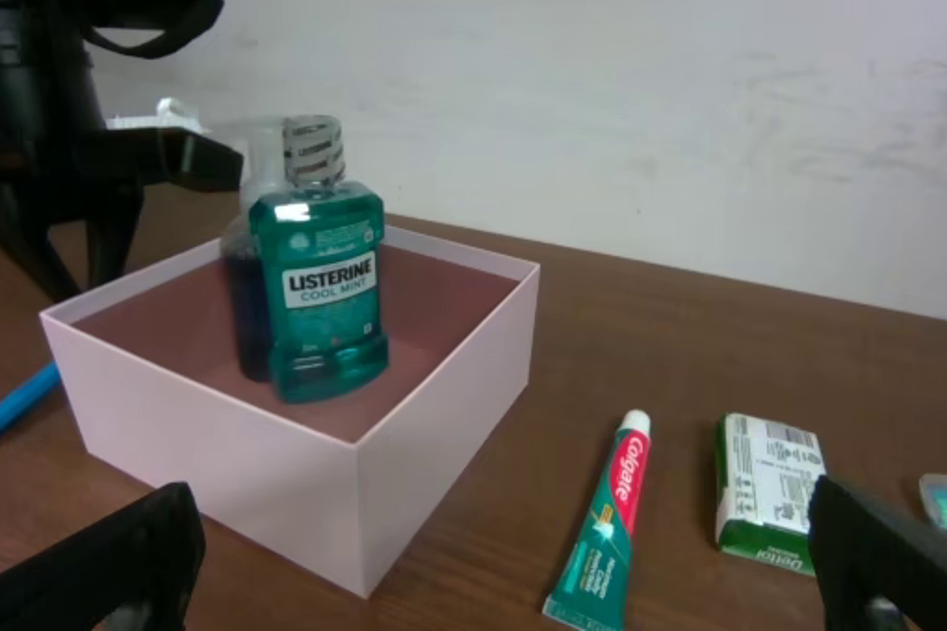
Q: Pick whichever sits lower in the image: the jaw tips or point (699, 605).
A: point (699, 605)
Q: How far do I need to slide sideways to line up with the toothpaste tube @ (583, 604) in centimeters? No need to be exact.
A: 4 right
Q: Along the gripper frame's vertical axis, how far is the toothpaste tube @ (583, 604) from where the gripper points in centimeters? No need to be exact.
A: 16 down
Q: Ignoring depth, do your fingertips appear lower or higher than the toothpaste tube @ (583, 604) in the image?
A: higher
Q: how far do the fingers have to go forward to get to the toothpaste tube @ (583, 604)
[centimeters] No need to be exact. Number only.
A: 11
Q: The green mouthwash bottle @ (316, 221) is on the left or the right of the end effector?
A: left
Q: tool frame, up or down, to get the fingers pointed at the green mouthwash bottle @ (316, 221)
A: down
